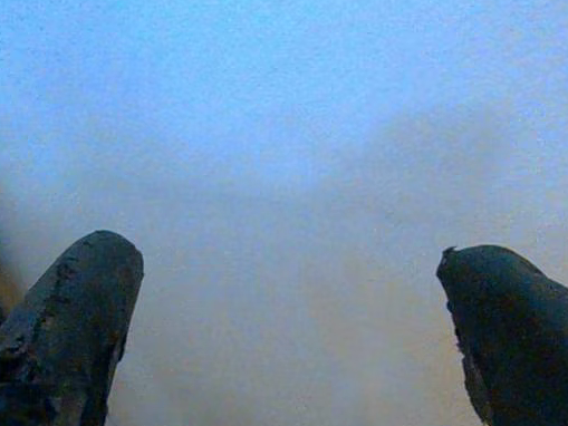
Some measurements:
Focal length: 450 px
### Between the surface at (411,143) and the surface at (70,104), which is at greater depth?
the surface at (70,104)

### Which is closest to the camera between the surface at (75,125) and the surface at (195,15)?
the surface at (195,15)

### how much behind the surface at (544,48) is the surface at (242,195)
around 106 mm

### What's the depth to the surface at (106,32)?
around 229 mm

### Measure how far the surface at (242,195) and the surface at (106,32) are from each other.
around 113 mm

